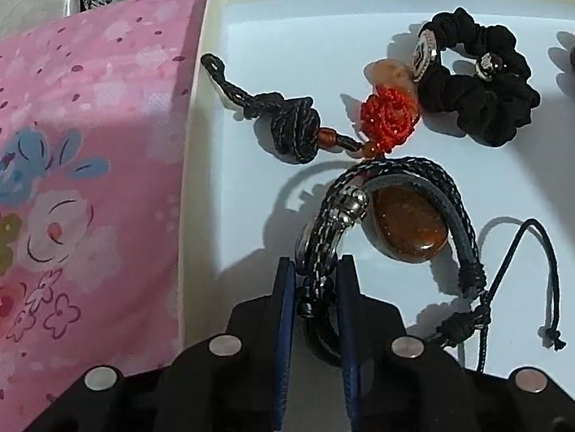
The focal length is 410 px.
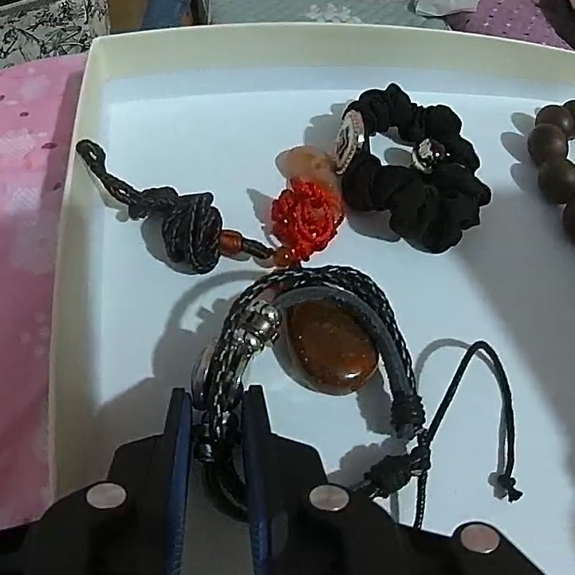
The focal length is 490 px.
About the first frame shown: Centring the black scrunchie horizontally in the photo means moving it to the left.
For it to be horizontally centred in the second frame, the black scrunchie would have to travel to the left.
